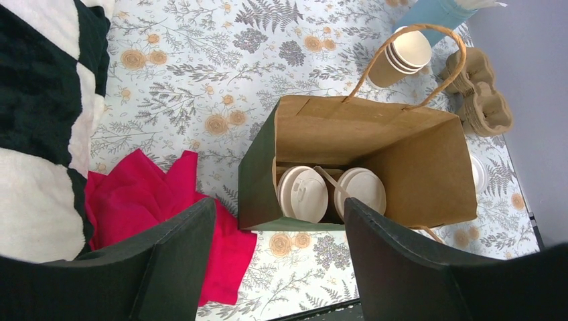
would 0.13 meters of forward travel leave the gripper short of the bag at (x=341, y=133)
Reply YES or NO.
YES
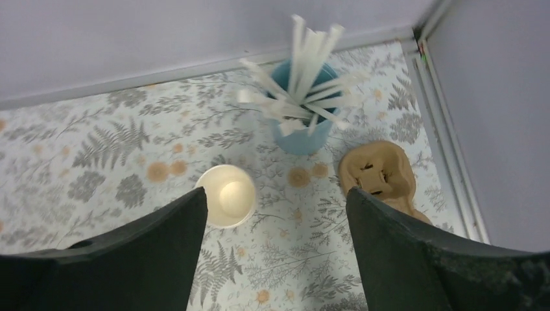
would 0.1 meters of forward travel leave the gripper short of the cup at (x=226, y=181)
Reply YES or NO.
YES
